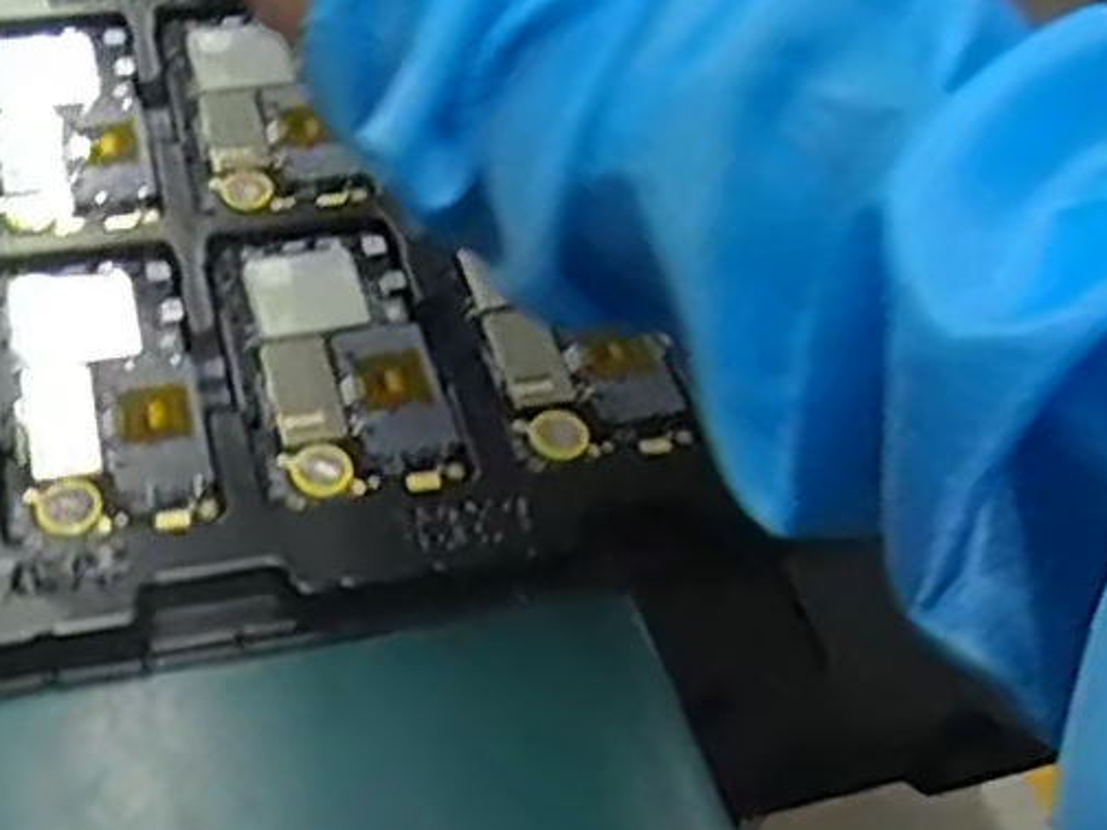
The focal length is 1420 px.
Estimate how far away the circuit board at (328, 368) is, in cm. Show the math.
Opposite edges: (307, 236), (371, 495)
Actual size ~ 9.5 cm
Size in pixels = sqrt((371 - 307)**2 + (495 - 236)**2) = 267 px
Depth = focal length * actual size / size in pixels = 1420 * 9.5 / 267 = 50.5 cm
